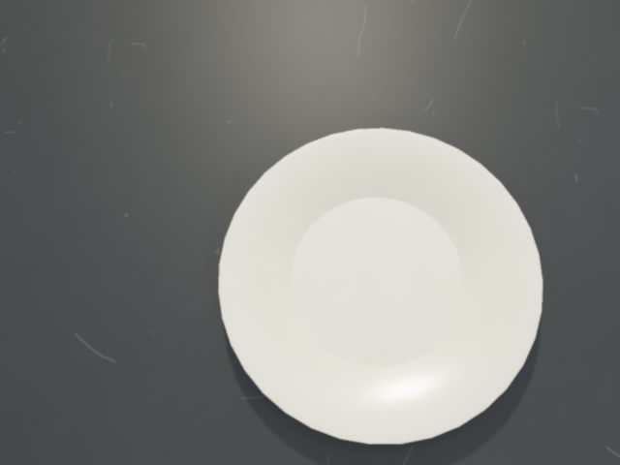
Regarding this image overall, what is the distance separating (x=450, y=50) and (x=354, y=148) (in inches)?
3.40

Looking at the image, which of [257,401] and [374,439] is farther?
[257,401]

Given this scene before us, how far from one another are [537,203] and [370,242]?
0.285ft

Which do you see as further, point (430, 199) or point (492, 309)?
point (430, 199)

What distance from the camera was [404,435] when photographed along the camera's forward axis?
0.784ft

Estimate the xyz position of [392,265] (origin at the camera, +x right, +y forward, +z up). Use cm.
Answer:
(4.1, 27.3, -1.6)

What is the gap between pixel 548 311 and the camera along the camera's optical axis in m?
0.27

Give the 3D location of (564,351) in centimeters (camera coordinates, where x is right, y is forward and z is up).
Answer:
(11.8, 26.0, -5.5)

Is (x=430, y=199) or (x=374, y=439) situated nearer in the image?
(x=374, y=439)

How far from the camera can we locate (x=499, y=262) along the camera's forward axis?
262mm

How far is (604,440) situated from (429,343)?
3.39 inches

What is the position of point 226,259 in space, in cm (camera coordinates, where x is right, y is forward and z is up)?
(-4.0, 26.7, -1.3)

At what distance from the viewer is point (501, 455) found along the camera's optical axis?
0.815ft

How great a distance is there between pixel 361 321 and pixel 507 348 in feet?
0.22

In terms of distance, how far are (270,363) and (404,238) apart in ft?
0.29

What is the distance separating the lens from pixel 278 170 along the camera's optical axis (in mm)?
279

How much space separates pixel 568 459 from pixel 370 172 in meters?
0.16

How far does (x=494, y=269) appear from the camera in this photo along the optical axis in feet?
0.86

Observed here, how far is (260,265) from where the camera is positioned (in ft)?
0.89

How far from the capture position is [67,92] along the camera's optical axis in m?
0.32

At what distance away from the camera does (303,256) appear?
0.909 ft
